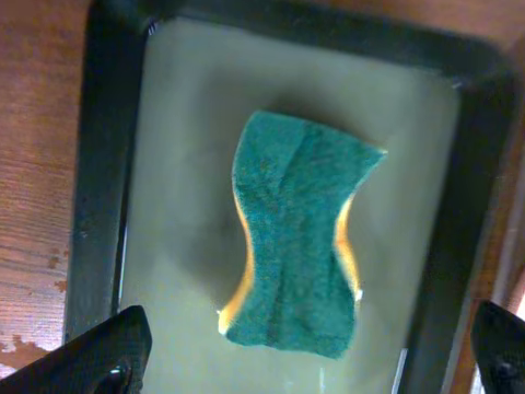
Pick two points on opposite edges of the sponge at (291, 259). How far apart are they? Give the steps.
Real size ≈ 11.2 cm
Endpoints: (277, 348), (315, 122)
Apparent size = √((315 - 277)² + (348 - 122)²) = 229 px
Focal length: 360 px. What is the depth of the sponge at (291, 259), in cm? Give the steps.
Distance = focal length × real size / apparent size = 360 × 11.2 / 229 = 17.6 cm
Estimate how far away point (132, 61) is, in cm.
17.6
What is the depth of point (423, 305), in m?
0.21
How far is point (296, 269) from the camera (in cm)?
17.6
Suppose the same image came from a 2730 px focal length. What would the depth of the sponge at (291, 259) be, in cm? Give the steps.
Distance = focal length × real size / apparent size = 2730 × 11.2 / 229 = 133.5 cm
